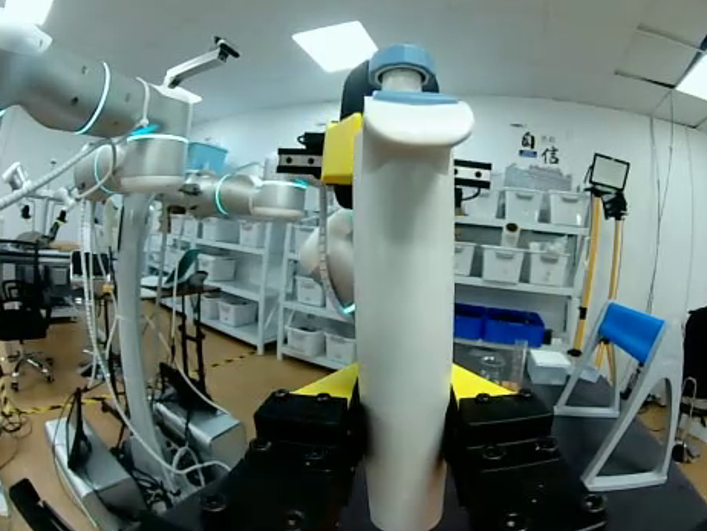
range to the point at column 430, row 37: 187cm
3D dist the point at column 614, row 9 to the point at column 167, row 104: 220cm
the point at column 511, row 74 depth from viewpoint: 206cm
